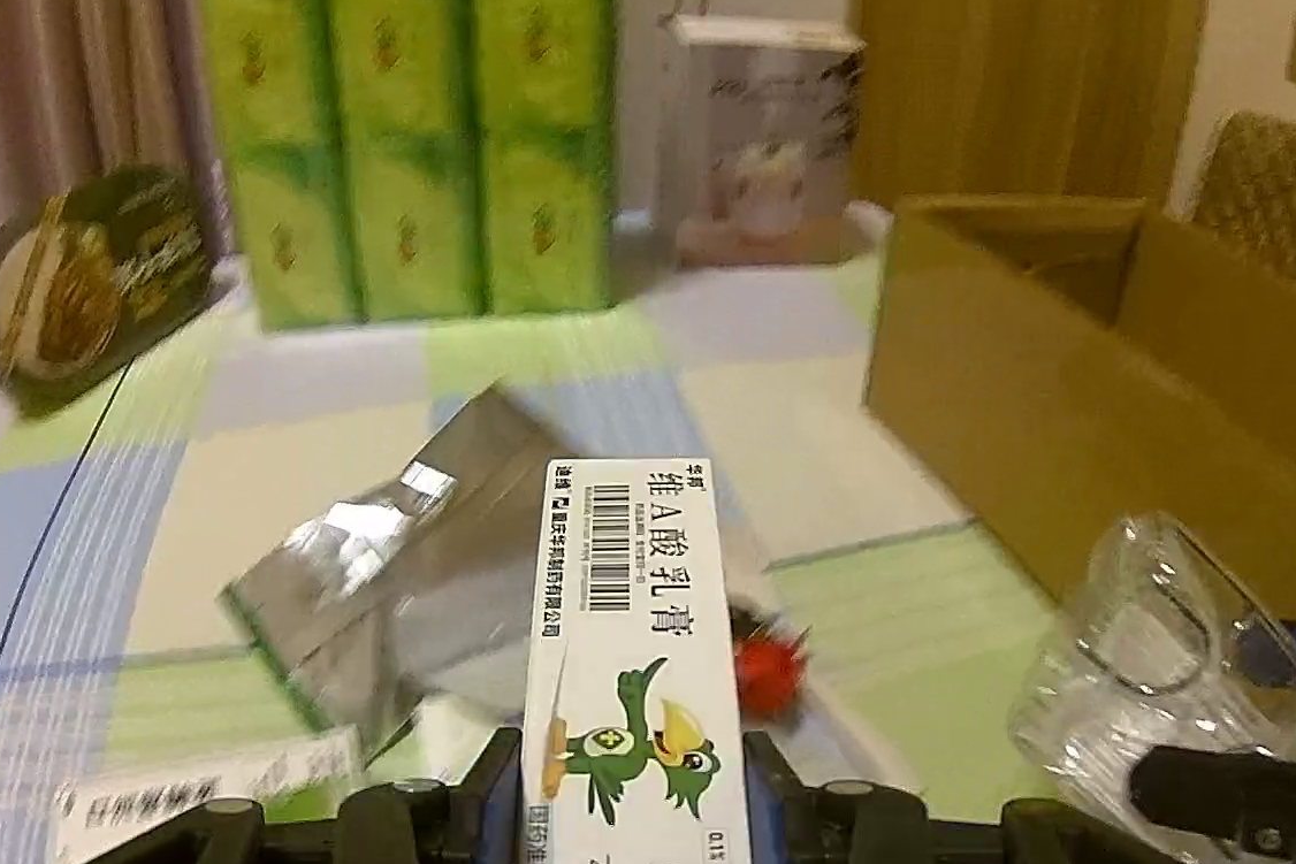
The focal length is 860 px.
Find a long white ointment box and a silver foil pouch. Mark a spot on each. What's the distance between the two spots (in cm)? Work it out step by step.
Long white ointment box: at (631, 660), depth ~ 15.3 cm
Silver foil pouch: at (412, 567), depth ~ 30.3 cm
Difference across the image ~ 8.1 cm
Depth difference = 30.3 - 15.3 = 15.0 cm
Straight-line distance = sqrt(difference across the image**2 + depth difference**2) = sqrt(8.1**2 + 15.0**2) = 17.0 cm
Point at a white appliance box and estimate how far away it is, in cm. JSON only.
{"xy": [768, 144], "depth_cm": 56.0}
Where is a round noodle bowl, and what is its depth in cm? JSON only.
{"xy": [100, 281], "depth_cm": 47.0}
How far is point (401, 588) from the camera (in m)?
0.30
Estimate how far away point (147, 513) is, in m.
0.39
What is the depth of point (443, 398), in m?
0.47
